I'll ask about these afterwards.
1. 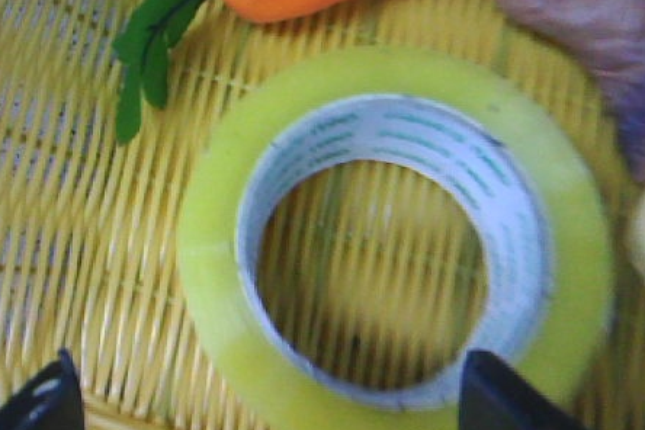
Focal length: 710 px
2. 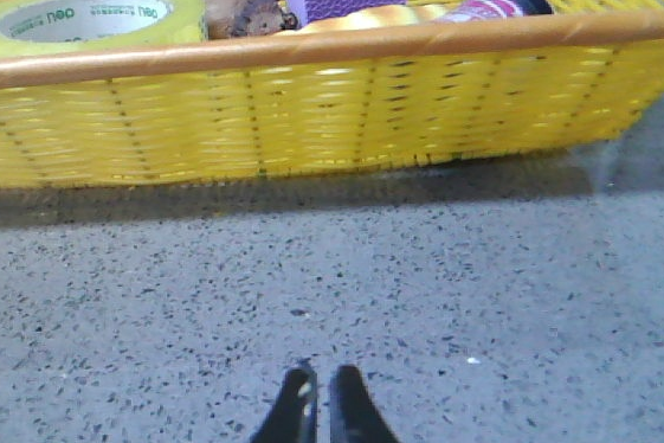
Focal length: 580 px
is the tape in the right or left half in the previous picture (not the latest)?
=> right
